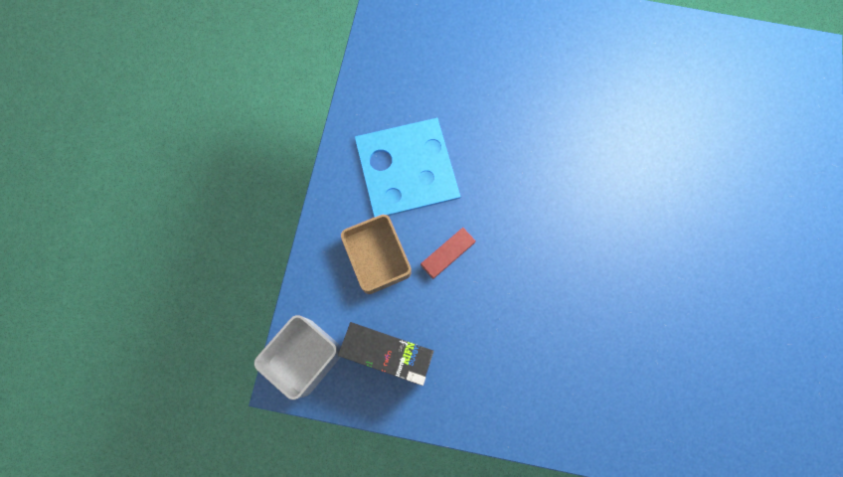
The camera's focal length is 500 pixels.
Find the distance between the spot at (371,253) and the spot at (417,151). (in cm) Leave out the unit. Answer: 22.6
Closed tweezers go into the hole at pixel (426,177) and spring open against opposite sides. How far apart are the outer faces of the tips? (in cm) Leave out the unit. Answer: 3.2
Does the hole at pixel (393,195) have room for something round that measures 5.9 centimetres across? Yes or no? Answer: no
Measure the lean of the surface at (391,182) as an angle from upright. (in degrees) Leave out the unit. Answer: 89
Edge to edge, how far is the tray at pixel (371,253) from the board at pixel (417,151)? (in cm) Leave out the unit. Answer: 0.7
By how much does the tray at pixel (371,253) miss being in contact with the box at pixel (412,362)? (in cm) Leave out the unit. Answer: 6.2
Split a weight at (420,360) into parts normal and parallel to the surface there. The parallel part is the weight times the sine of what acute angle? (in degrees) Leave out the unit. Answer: 0
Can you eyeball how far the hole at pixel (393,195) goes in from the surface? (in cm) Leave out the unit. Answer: 0.7
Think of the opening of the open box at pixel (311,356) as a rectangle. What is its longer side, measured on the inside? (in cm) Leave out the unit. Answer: 10.4
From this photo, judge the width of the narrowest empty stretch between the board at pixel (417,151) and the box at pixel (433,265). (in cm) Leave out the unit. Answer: 6.3
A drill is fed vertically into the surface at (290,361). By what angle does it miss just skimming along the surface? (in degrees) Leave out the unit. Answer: 90
